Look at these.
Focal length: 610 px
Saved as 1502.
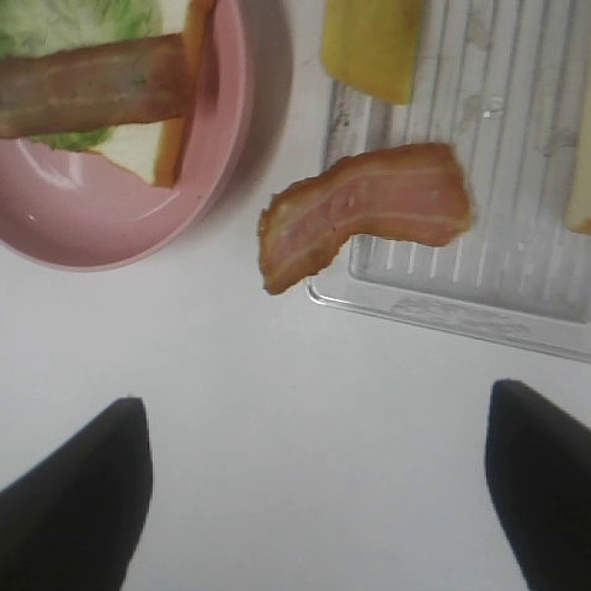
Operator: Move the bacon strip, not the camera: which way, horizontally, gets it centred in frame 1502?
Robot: left
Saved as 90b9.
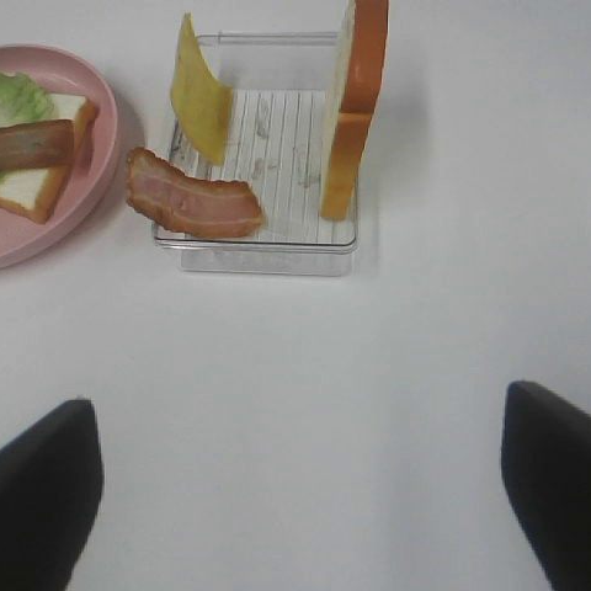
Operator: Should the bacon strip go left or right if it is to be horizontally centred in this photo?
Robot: right
